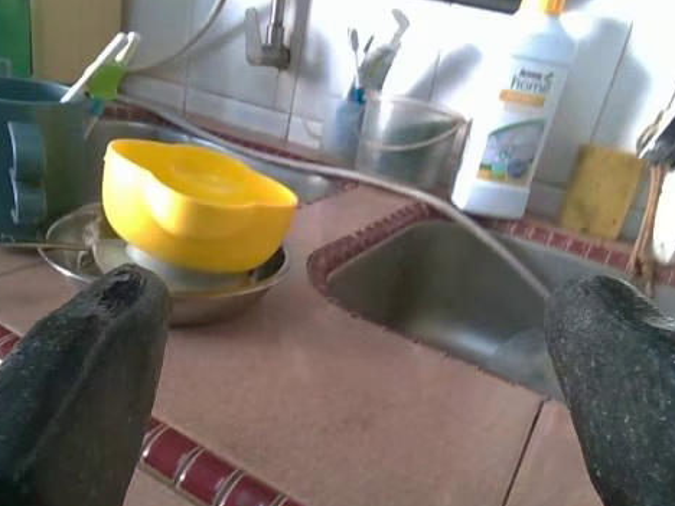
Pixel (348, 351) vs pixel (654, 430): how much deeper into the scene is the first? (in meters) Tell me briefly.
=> Pixel (348, 351) sits 0.25 m further back.
